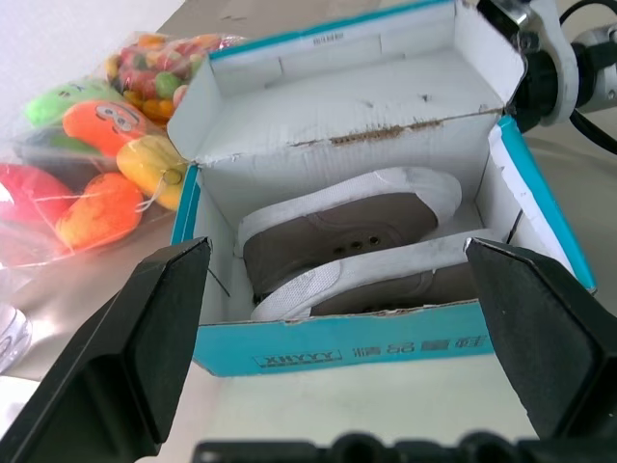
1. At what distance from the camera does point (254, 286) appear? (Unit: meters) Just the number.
0.269
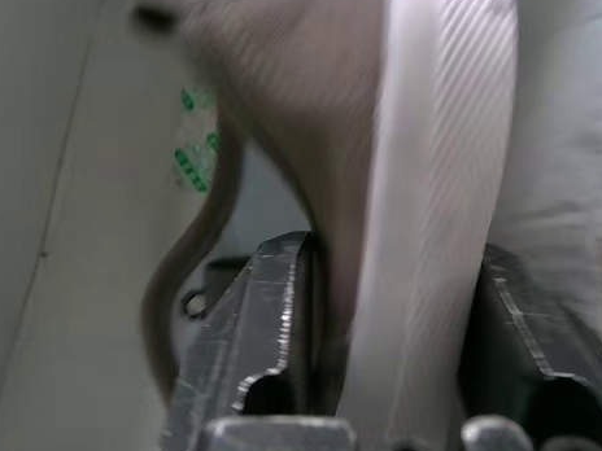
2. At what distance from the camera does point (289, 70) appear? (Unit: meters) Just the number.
0.074
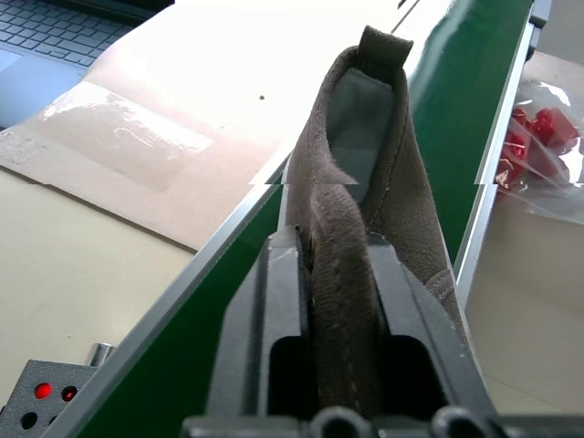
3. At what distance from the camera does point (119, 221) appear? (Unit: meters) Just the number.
0.255
